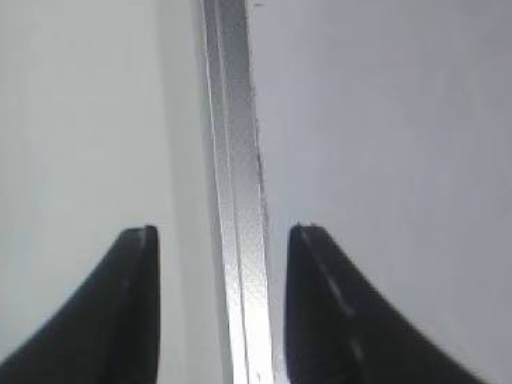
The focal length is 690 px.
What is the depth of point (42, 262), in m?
0.323
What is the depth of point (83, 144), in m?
0.314
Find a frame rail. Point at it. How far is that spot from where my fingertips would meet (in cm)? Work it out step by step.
Where the fingertips would meet: at (224, 277), depth ≈ 12.0 cm
Frame rail: at (232, 134), depth ≈ 31.7 cm
Ahead = object depth - fingertip depth = 31.7 - 12.0 = 19.7 cm
Right of the fingertips ≈ 0.8 cm
Down from the fingertips ≈ -1.4 cm
Straight-line distance = √(ahead² + right² + down²) = √(19.7² + 0.8² + (-1.4)²) = 19.8 cm
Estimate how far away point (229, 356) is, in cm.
33.7
